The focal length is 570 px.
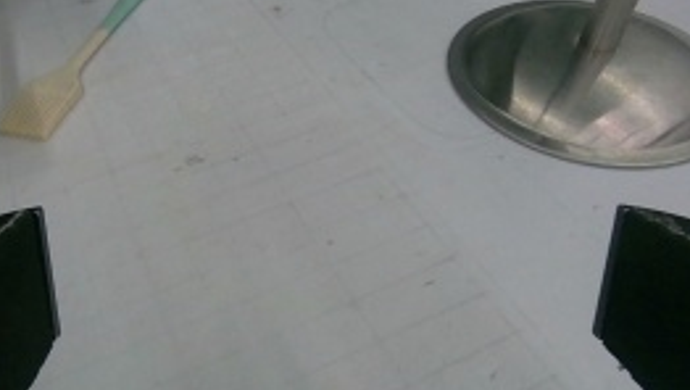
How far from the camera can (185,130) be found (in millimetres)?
294

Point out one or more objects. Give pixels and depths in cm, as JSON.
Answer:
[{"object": "steel stand", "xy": [593, 80], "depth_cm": 32.1}]

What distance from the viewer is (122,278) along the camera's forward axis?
0.232 m

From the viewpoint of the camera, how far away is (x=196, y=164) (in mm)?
278

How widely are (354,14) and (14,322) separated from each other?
13.07 inches

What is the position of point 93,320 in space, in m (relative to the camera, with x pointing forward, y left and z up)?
(0.217, 0.101, -0.050)

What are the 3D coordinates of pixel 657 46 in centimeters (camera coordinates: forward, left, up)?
(34.3, -17.0, 8.2)

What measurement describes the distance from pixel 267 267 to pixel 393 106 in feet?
0.399

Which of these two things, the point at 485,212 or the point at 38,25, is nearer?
the point at 485,212

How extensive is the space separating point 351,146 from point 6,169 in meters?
0.176

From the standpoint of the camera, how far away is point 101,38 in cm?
35.0

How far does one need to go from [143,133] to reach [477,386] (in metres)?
0.201

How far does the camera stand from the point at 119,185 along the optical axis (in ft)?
0.875

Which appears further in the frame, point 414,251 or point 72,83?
point 72,83

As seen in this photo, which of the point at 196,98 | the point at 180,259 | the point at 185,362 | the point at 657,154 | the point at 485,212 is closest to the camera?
the point at 185,362

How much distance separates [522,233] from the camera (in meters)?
0.258

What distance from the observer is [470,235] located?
25.6 centimetres

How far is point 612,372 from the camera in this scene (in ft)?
0.711
